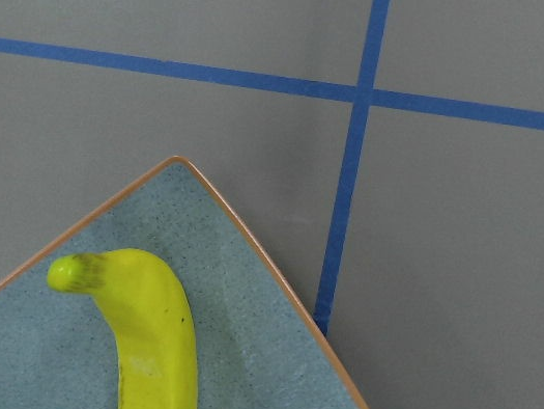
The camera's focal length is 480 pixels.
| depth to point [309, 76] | 0.301 meters |
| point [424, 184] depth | 0.287 meters |
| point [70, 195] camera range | 0.331 meters |
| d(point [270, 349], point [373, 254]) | 0.085 meters |
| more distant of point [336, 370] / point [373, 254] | point [373, 254] |
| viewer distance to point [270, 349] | 0.256 meters |
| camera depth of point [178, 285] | 0.252 meters |
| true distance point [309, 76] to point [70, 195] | 0.181 meters |
